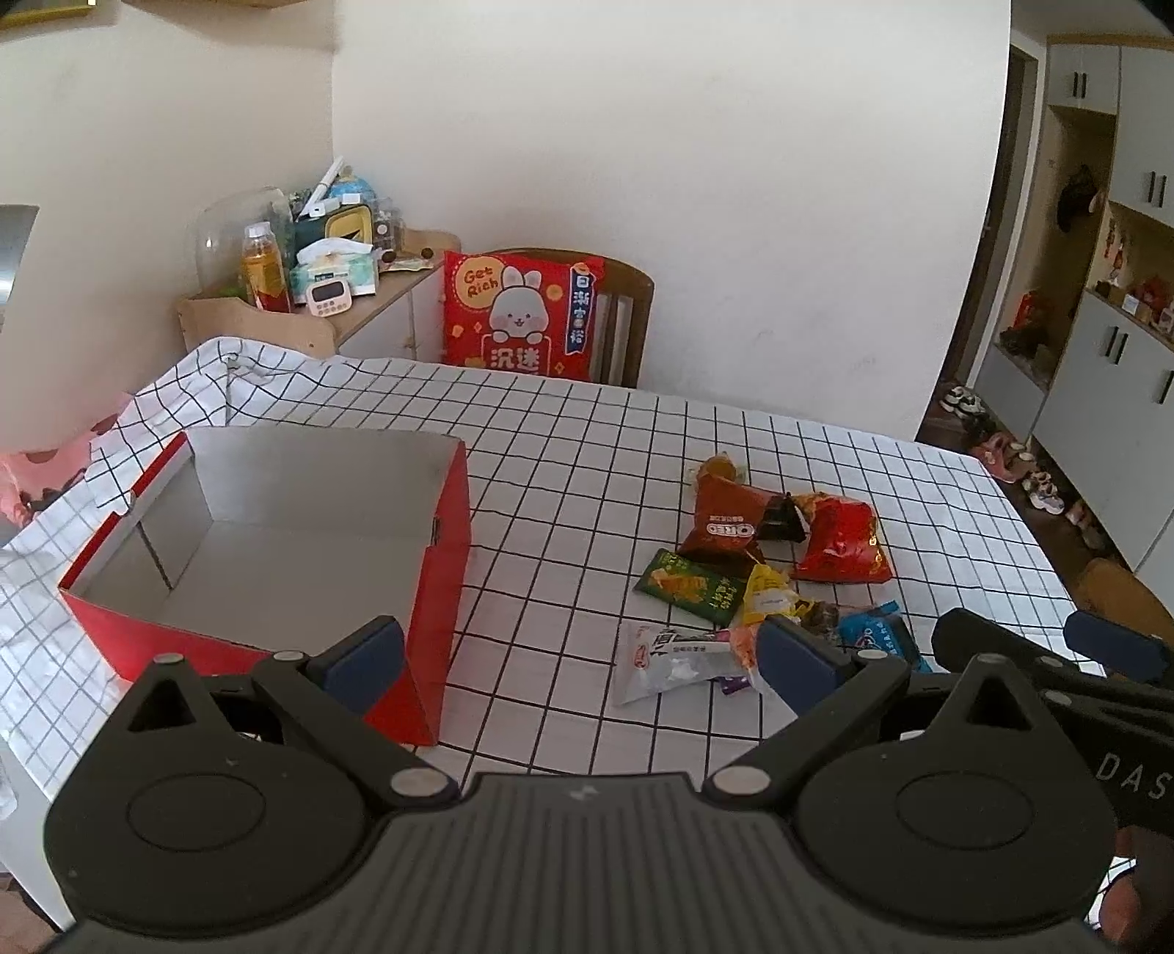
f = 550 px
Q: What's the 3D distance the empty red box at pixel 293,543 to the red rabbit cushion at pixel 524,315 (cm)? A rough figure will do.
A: 81 cm
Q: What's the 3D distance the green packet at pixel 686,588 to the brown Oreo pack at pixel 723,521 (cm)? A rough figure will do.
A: 6 cm
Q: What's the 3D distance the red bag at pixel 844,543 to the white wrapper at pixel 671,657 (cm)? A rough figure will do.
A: 20 cm
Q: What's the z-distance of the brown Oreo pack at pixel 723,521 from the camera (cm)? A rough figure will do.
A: 45 cm
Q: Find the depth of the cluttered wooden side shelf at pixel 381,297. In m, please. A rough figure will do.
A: 0.90 m
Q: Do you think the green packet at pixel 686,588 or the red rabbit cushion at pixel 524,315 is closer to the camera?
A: the green packet
